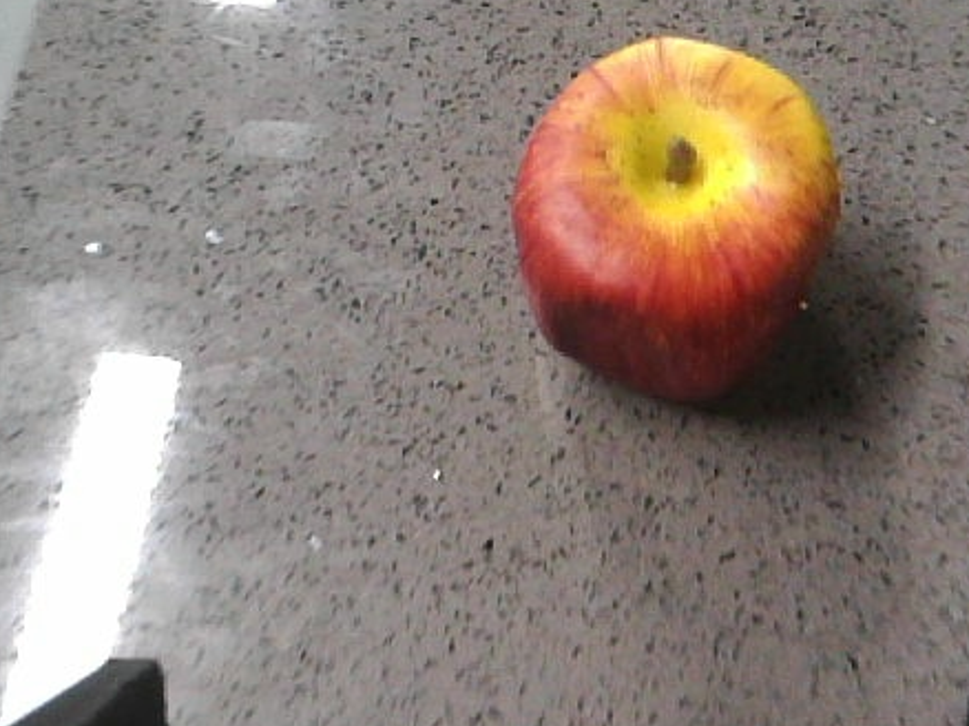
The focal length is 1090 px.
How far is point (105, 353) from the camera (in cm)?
27.6
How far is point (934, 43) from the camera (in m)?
0.297
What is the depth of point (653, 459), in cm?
26.0
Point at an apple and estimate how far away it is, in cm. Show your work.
Position in the image: (678, 195)
Edges: (602, 372), (738, 51)
Size in pixels = sqrt((738 - 602)^2 + (372 - 51)^2) = 349 px
Real size ≈ 7.1 cm
Depth = focal length * real size / size in pixels = 1090 * 7.1 / 349 = 22.2 cm
